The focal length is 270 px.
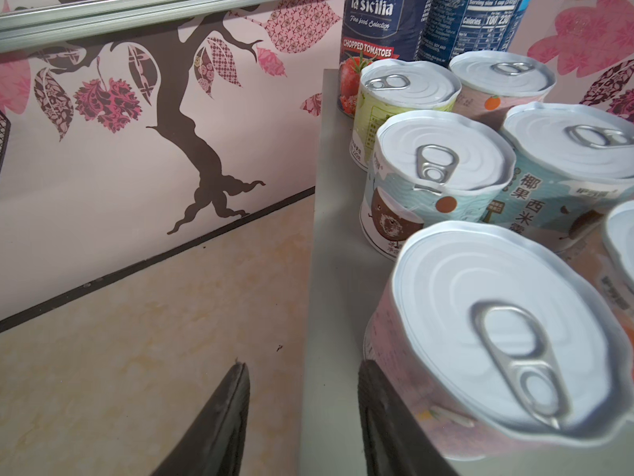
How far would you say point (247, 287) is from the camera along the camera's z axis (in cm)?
55.2

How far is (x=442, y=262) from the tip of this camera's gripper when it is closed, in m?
0.070

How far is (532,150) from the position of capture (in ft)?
0.505

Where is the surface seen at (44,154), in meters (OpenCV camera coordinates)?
(-0.429, -0.123, 0.386)

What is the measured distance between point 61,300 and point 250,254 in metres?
0.400

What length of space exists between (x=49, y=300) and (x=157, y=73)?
0.493 meters

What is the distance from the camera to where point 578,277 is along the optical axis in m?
0.108

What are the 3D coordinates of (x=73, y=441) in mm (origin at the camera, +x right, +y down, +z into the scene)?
(-372, 288, 394)

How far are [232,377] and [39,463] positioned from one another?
55.3 cm

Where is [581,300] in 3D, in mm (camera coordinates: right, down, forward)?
(96, 21, 104)

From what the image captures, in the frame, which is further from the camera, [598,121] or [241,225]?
[241,225]

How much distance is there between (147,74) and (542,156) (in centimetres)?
50.8

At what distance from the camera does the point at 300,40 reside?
19.73 inches

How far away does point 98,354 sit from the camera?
0.465 metres

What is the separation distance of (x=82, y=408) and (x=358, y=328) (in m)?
0.526

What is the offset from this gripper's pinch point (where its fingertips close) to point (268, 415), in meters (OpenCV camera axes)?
(-0.071, 0.214, 0.330)

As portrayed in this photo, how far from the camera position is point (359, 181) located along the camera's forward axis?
0.754 feet

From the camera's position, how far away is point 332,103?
1.007ft

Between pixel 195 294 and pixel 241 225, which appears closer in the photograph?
pixel 195 294

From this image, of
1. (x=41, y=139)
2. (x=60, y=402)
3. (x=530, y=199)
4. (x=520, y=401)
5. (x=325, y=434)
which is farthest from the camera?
(x=60, y=402)

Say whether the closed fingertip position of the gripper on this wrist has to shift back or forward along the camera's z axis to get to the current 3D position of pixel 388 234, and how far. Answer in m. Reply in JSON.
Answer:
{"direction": "forward", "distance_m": 0.076}

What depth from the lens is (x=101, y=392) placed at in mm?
433

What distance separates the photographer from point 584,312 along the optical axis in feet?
0.331

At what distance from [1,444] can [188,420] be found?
10.96 inches

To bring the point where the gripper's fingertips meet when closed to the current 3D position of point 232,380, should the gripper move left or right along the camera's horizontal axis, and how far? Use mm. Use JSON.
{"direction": "left", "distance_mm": 19}

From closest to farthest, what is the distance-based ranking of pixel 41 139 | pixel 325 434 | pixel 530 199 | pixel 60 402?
pixel 325 434, pixel 530 199, pixel 41 139, pixel 60 402

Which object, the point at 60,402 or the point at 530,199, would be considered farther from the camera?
the point at 60,402
